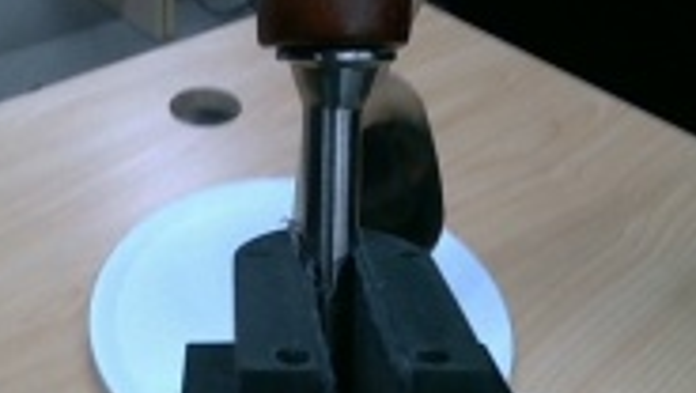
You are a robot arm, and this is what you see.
the spot at pixel <221, 9> depth (from camera) ... 74.5 inches.
the spot at pixel <88, 243> depth (from camera) ... 17.3 inches.
the spot at pixel <9, 20> depth (from camera) ... 70.4 inches.
the spot at pixel <104, 368> depth (from camera) ... 14.3 inches.
the spot at pixel <520, 239> depth (from camera) ... 19.3 inches.
the spot at pixel <266, 122> depth (from camera) ... 21.8 inches.
the spot at pixel <338, 92> → the spot at pixel <520, 239> length ... 15.9 inches.
